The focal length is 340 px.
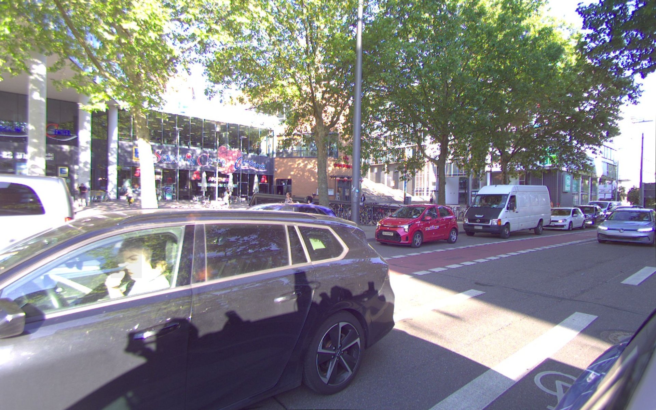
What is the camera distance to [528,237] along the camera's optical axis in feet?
50.1

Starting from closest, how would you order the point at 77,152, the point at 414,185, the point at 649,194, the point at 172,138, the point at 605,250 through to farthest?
1. the point at 605,250
2. the point at 77,152
3. the point at 172,138
4. the point at 649,194
5. the point at 414,185

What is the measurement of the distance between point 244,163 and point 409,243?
35537 millimetres

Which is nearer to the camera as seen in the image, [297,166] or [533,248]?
[533,248]

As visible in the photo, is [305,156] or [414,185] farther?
[414,185]

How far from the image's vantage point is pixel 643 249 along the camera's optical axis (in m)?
11.3

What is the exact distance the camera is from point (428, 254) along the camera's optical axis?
9.87 metres

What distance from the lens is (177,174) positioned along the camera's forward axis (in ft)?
125

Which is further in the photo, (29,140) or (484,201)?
(29,140)

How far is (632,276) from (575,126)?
2314cm

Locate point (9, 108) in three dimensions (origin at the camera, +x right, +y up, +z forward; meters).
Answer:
(-31.86, 9.07, 34.42)

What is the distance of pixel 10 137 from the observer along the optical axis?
3027cm

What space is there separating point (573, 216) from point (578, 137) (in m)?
8.21

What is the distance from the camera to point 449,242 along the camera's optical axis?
1292cm

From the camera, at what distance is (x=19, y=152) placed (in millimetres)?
27678

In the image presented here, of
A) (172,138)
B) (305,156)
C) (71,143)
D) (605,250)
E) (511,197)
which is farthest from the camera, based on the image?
(305,156)

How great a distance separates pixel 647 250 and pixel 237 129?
131 feet

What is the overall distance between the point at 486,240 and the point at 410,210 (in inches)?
131

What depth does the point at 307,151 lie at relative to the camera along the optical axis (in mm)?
47822

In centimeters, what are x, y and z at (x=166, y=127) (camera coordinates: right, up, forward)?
(-2213, 990, 4765)

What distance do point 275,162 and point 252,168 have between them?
3.49 metres

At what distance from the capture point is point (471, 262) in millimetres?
8623

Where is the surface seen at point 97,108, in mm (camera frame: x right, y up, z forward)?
(-7235, 2854, 10848)
